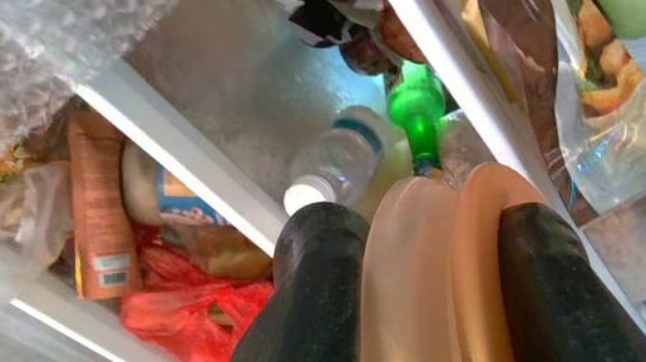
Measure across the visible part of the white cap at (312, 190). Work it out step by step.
Real size ≈ 3.2 cm
Endpoints: (284, 199), (330, 185)
Size in pixels = √((330 − 284)² + (199 − 185)²) = 48 px
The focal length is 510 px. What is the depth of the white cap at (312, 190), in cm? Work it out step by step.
Depth = focal length × real size ÷ size in pixels = 510 × 3.2 ÷ 48 = 34.0 cm
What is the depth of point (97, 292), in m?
0.420
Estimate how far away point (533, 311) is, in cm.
6.8
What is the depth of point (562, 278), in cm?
6.9
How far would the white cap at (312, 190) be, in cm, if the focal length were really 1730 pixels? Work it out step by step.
Depth = focal length × real size ÷ size in pixels = 1730 × 3.2 ÷ 48 = 115.3 cm
